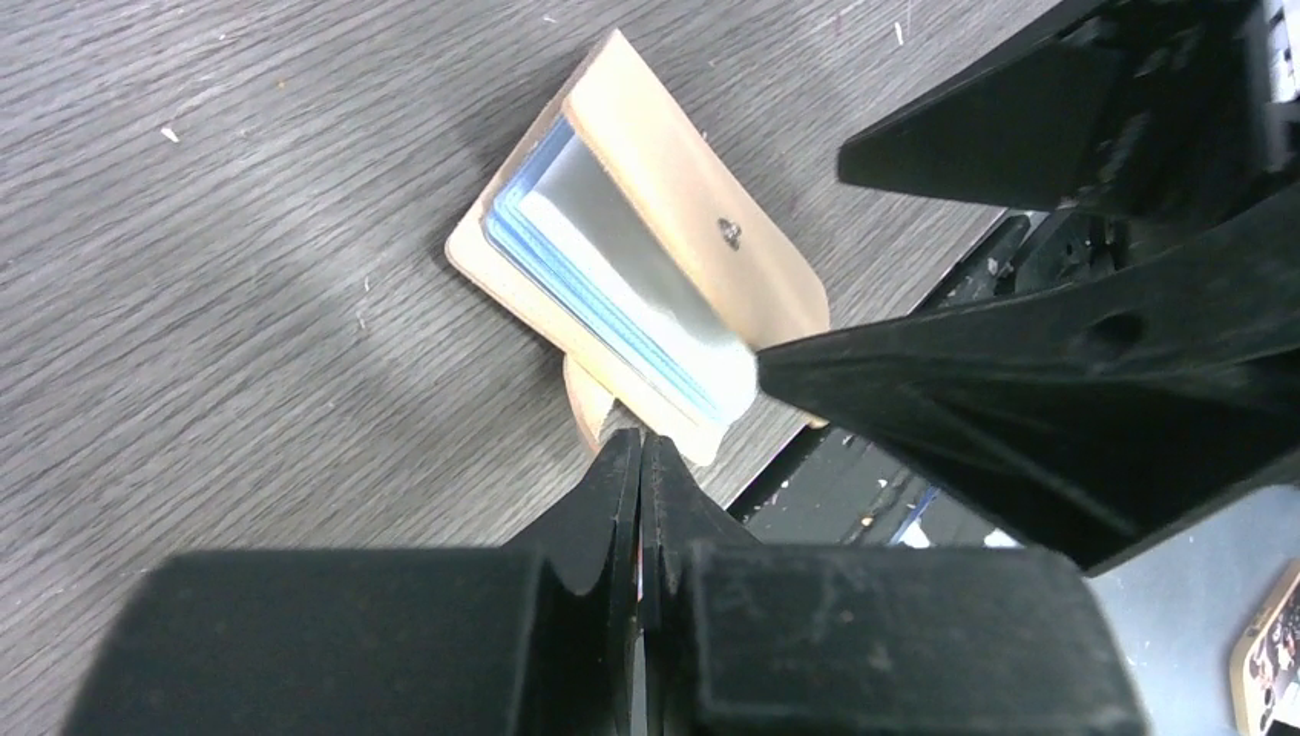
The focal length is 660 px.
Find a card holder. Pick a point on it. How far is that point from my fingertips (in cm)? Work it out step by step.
Where the fingertips would meet: pixel (635, 452), depth: about 14.9 cm
Card holder: pixel (615, 238), depth: about 18.2 cm
Ahead = object depth - fingertip depth = 18.2 - 14.9 = 3.3 cm
Right of the fingertips: about -0.6 cm
Down from the fingertips: about -5.4 cm
Straight-line distance = sqrt(ahead^2 + right^2 + down^2) = sqrt(3.3^2 + (-0.6)^2 + (-5.4)^2) = 6.4 cm
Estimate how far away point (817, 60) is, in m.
0.241
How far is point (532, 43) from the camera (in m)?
0.184
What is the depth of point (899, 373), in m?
0.128
